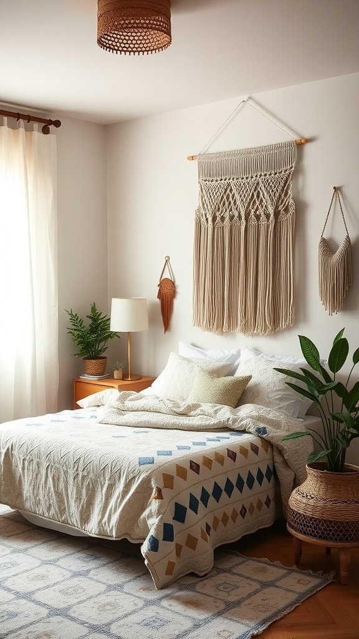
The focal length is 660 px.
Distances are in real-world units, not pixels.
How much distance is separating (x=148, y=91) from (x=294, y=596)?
3.33m

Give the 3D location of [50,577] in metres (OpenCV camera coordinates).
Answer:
(-0.60, 1.20, 3.09)

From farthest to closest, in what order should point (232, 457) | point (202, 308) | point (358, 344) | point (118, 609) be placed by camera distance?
point (202, 308), point (358, 344), point (232, 457), point (118, 609)

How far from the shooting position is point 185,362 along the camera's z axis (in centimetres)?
462

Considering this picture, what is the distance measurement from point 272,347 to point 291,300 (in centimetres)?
39

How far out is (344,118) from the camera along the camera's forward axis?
4.23m

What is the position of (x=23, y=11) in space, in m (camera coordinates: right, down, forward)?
(-0.74, -1.47, 3.17)

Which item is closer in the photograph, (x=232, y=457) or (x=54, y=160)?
(x=232, y=457)

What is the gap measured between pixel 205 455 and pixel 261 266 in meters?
1.74

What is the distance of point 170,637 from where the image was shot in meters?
2.54

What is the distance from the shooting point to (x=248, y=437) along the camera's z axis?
3.61m

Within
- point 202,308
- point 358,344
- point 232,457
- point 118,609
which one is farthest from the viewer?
point 202,308

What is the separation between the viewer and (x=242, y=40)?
3.54 metres

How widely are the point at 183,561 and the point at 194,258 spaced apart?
253 centimetres

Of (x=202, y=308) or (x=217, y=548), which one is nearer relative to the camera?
(x=217, y=548)

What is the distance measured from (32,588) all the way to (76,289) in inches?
115

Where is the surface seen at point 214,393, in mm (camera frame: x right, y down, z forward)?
(219, 459, 4113)

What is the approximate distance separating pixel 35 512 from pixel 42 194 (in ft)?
8.34

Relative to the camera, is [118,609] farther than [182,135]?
No

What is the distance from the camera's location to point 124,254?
5629 millimetres

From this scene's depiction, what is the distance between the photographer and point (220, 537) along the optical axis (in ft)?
10.7

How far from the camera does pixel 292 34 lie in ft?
11.4

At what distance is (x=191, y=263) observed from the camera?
202 inches
